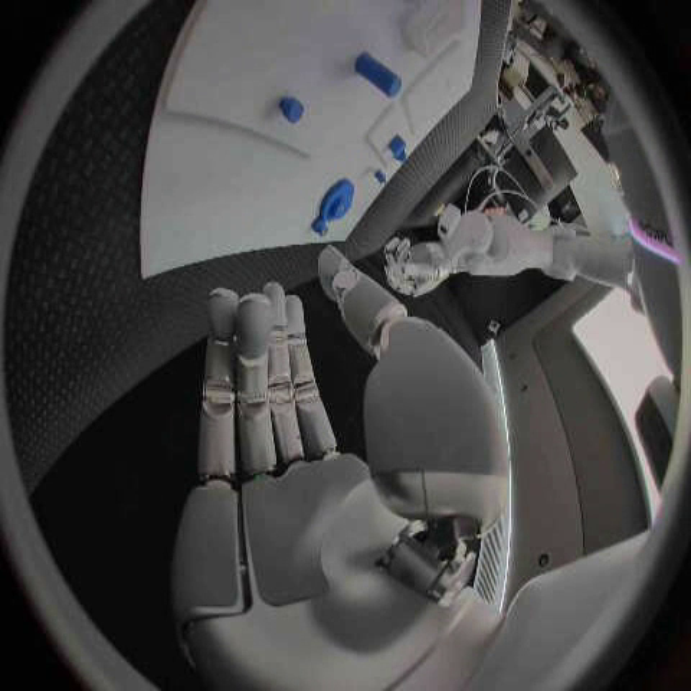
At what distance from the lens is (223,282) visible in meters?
0.216

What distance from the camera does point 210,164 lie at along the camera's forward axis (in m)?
0.095

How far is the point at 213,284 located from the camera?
201 millimetres

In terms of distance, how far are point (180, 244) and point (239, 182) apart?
0.066m

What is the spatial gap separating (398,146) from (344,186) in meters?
0.093

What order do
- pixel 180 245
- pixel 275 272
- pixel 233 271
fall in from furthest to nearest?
pixel 275 272 > pixel 233 271 > pixel 180 245

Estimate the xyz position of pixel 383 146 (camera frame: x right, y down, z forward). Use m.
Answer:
(0.060, -0.226, 0.216)

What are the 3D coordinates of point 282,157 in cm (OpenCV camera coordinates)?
(-5.3, -13.5, 13.8)

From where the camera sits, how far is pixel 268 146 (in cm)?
11.8

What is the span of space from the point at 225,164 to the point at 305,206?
0.130m

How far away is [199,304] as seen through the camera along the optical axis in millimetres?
202

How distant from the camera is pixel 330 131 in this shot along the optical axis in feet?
0.484

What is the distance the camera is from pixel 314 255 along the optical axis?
1.202ft

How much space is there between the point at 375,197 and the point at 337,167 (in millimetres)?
169

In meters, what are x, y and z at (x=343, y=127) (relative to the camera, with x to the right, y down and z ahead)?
(0.002, -0.181, 0.153)

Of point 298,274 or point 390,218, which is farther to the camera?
point 390,218

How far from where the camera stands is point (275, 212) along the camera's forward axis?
19.0cm

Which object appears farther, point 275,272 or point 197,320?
point 275,272

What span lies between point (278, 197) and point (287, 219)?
0.129 feet

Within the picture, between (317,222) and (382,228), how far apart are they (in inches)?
15.95

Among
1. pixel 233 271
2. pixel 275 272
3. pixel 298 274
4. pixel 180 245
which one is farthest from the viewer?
pixel 298 274

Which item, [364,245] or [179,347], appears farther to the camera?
[364,245]

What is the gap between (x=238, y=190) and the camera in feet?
0.436
